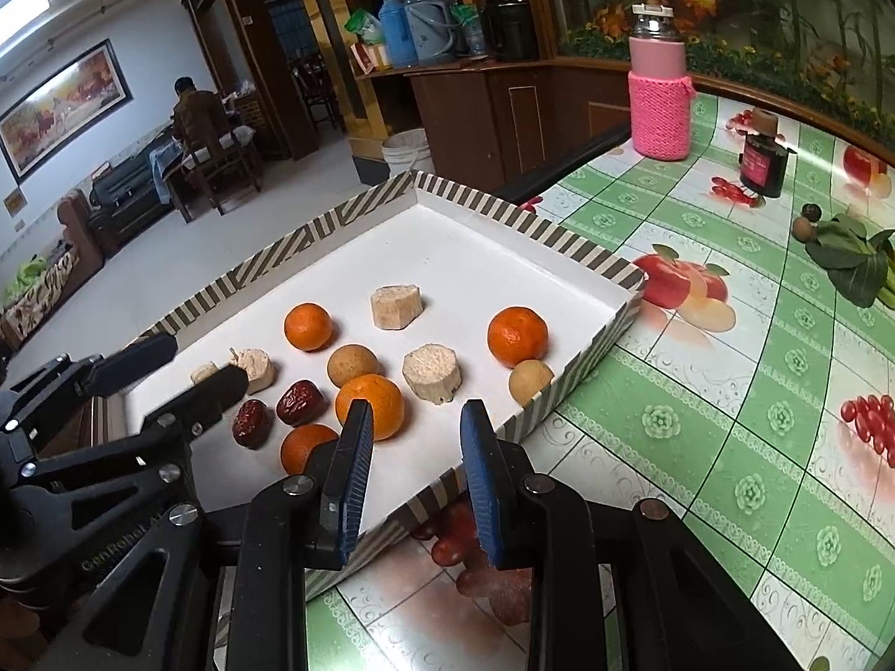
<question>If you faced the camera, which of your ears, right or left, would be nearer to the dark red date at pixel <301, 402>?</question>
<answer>right</answer>
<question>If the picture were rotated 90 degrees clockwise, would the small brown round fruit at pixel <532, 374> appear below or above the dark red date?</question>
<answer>below</answer>
